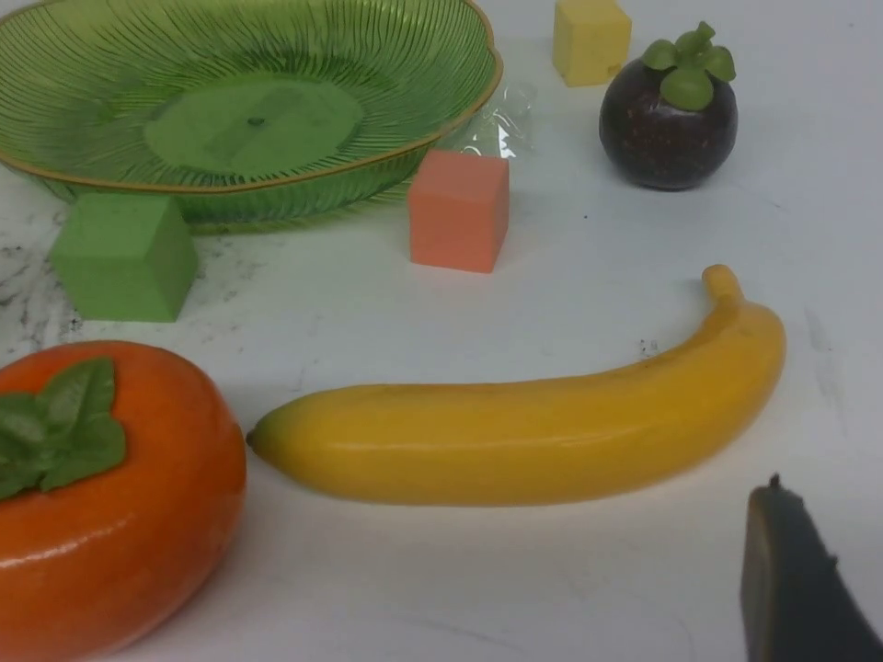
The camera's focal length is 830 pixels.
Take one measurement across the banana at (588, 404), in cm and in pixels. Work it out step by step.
Physical size: about 16.7 cm
Endpoints: (318, 491), (786, 342)
Size in the image = sqrt((786 - 318)^2 + (491 - 342)^2) = 491 px
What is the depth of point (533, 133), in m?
0.444
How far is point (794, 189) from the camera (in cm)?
41.2
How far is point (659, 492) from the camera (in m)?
0.278
